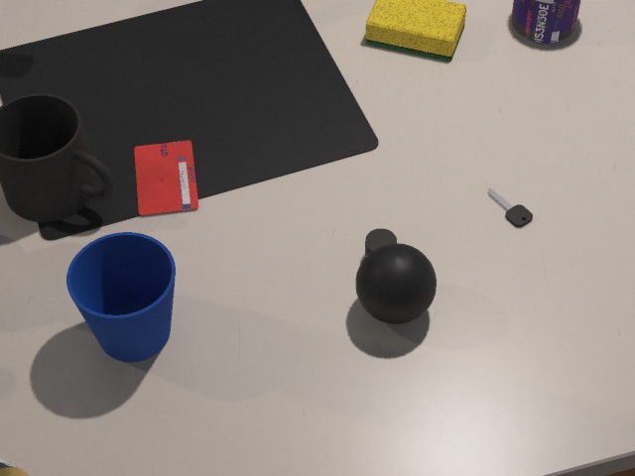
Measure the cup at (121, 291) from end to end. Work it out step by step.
Actual size ≈ 10.4 cm
Opposite edges: (121, 232), (121, 360)
Size in pixels = 360 - 232 = 128 px
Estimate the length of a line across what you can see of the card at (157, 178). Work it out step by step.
Actual size ≈ 5.3 cm
Opposite edges: (137, 181), (194, 174)
Size in pixels = sqrt((194 - 137)^2 + (181 - 174)^2) = 57 px
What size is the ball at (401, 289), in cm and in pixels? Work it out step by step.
Actual size ≈ 6.5 cm
Opposite edges: (367, 255), (424, 312)
Size in pixels = sqrt((424 - 367)^2 + (312 - 255)^2) = 81 px
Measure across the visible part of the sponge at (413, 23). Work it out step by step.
Actual size ≈ 9.3 cm
Opposite edges: (369, 14), (461, 34)
Size in pixels = sqrt((461 - 369)^2 + (34 - 14)^2) = 94 px
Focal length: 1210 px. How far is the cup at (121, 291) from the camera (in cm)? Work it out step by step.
Depth = focal length * actual size / size in pixels = 1210 * 10.4 / 128 = 98.3 cm
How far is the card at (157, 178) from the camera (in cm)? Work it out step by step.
Depth = focal length * actual size / size in pixels = 1210 * 5.3 / 57 = 112.5 cm
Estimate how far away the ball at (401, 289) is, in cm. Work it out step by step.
Depth = focal length * actual size / size in pixels = 1210 * 6.5 / 81 = 97.1 cm
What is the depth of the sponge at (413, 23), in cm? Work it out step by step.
Depth = focal length * actual size / size in pixels = 1210 * 9.3 / 94 = 119.7 cm
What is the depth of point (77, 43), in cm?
123.2
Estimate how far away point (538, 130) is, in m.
1.147
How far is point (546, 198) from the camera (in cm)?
109.3
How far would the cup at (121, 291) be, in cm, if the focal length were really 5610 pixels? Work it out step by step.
Depth = focal length * actual size / size in pixels = 5610 * 10.4 / 128 = 455.8 cm
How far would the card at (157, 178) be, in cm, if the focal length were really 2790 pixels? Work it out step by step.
Depth = focal length * actual size / size in pixels = 2790 * 5.3 / 57 = 259.4 cm
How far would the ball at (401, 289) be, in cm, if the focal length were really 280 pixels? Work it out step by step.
Depth = focal length * actual size / size in pixels = 280 * 6.5 / 81 = 22.5 cm
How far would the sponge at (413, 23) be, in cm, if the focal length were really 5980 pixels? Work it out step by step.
Depth = focal length * actual size / size in pixels = 5980 * 9.3 / 94 = 591.6 cm
